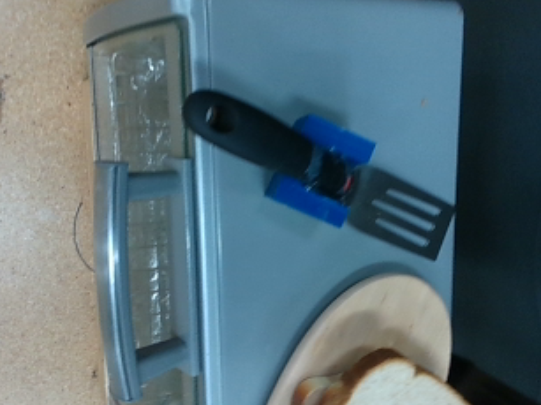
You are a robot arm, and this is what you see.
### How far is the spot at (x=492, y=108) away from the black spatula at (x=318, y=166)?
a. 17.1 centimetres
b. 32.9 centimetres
b

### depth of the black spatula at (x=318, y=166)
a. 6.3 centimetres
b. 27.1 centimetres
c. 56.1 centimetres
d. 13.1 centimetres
b

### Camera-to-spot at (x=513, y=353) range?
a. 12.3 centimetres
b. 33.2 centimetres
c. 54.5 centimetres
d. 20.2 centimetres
c

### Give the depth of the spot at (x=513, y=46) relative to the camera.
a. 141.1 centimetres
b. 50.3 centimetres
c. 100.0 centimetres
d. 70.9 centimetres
b

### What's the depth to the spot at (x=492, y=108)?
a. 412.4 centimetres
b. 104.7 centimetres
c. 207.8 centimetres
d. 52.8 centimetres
d

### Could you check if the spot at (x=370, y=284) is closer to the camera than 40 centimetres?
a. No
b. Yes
b

